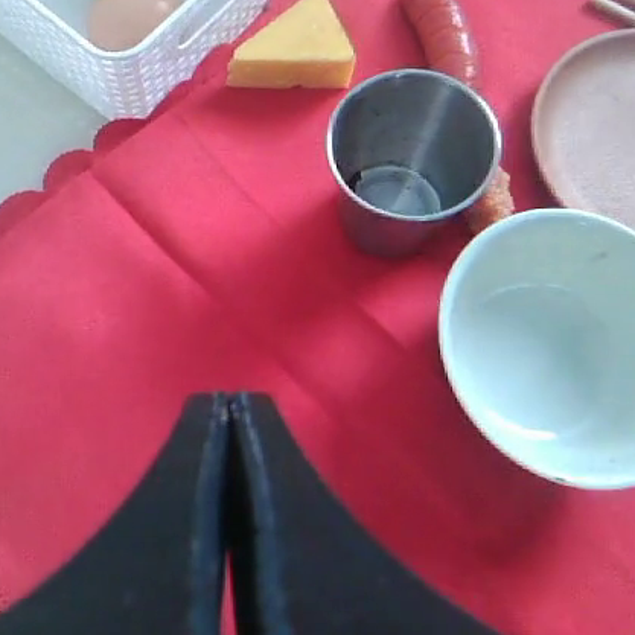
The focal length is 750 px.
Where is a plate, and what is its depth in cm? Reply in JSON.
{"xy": [623, 118], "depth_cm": 43.2}
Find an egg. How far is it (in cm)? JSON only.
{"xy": [130, 11], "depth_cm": 41.1}
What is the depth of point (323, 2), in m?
0.424
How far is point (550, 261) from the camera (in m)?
0.375
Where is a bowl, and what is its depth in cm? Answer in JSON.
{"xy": [580, 357], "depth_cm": 37.8}
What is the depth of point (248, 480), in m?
0.089
